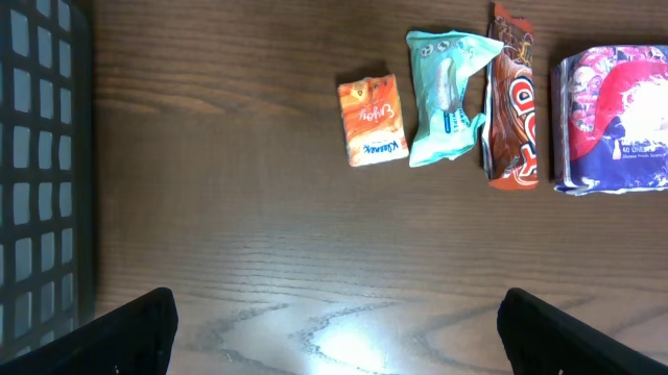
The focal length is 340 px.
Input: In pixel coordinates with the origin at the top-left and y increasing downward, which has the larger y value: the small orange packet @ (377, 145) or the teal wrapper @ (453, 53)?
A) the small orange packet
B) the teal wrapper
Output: A
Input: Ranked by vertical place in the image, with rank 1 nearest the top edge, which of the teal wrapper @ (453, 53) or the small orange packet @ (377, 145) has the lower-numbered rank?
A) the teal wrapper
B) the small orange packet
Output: A
